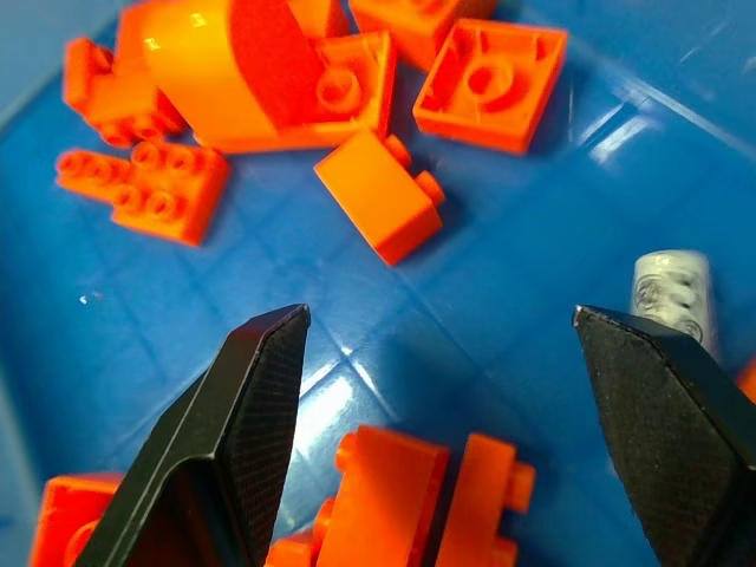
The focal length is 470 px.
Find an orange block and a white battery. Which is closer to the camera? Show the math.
Orange block: pixel (494, 73), depth ≈ 12.4 cm
White battery: pixel (673, 280), depth ≈ 9.9 cm
Depths: 9.9 < 12.4
Answer: white battery
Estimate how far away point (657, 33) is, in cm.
12.7
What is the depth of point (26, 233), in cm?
17.8
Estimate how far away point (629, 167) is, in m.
0.119
